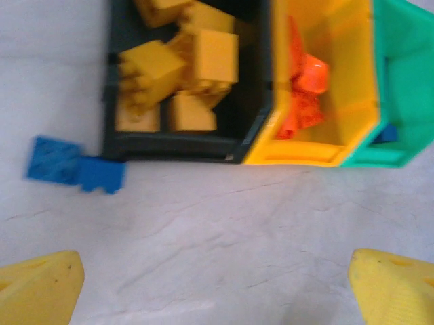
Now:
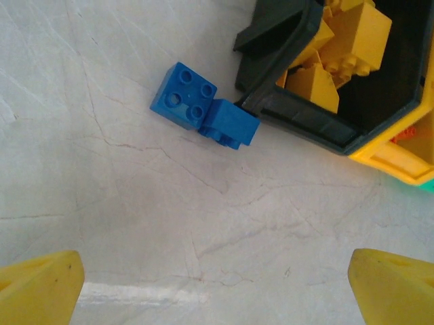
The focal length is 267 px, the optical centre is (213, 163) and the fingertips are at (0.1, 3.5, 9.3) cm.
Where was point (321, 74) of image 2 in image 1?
[186, 99]
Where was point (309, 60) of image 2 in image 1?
[178, 87]
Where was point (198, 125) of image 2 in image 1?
[71, 183]
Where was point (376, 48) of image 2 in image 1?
[225, 65]
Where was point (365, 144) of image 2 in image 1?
[249, 150]
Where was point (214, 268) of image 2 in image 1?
[137, 298]
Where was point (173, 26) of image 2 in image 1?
[32, 99]
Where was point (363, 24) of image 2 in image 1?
[204, 48]
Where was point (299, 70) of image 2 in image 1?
[171, 99]
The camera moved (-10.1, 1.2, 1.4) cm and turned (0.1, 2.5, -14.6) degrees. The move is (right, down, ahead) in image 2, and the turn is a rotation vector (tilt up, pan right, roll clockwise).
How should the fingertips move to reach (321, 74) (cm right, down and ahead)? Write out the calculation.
Same point in image 1: (186, 99)
Lens distortion: small
With the camera's turn undone = (186, 99) rotated by (-0.1, -2.5, 14.6) degrees = (191, 93)
Shift in x = 191 - 321 = -130 px
Pixels from centre = 191 - 213 = -22 px
Depth = (focal length × move right - pixels from centre × move ahead) / shift = (267 × (-10.1) - (-22) × 1.4) / (-130) = (-2696.7 - (-30.8)) / (-130) = -2665.9 / (-130) = 20.5 cm
Right of the camera = (x - centre x) × depth / focal length = (321 - 213) × 20.5 / 267 = 8.3 cm
Down from the camera = (y - centre y) × depth / focal length = (74 - 163) × 20.5 / 267 = -6.8 cm
From the fingertips = (right, down, depth) - fingertips = (8.3, -6.8, 20.5) - (0.1, 3.5, 9.3) = (8.2, -10.3, 11.2) cm
Is that point where the fingertips would close? no
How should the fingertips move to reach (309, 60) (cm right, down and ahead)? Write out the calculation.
Same point in image 1: (178, 87)
Lens distortion: small
With the camera's turn undone = (178, 87) rotated by (-0.1, -2.5, 14.6) degrees = (187, 79)
Shift in x = 187 - 309 = -122 px
Pixels from centre = 187 - 213 = -26 px
Depth = (focal length × move right - pixels from centre × move ahead) / shift = (267 × (-10.1) - (-26) × 1.4) / (-122) = (-2696.7 - (-36.4)) / (-122) = -2660.3 / (-122) = 21.8 cm
Right of the camera = (x - centre x) × depth / focal length = (309 - 213) × 21.8 / 267 = 7.8 cm
Down from the camera = (y - centre y) × depth / focal length = (60 - 163) × 21.8 / 267 = -8.4 cm
From the fingertips = (right, down, depth) - fingertips = (7.8, -8.4, 21.8) - (0.1, 3.5, 9.3) = (7.7, -11.9, 12.5) cm
Is that point where the fingertips would close? no
